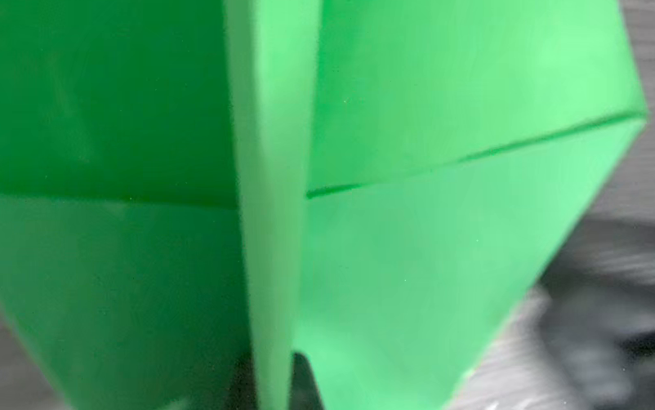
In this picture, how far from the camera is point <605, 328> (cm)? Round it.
9 cm
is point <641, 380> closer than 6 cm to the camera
no
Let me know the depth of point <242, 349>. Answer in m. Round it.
0.08 m
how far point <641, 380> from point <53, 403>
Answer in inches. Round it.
4 in
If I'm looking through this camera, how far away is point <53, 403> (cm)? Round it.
10 cm
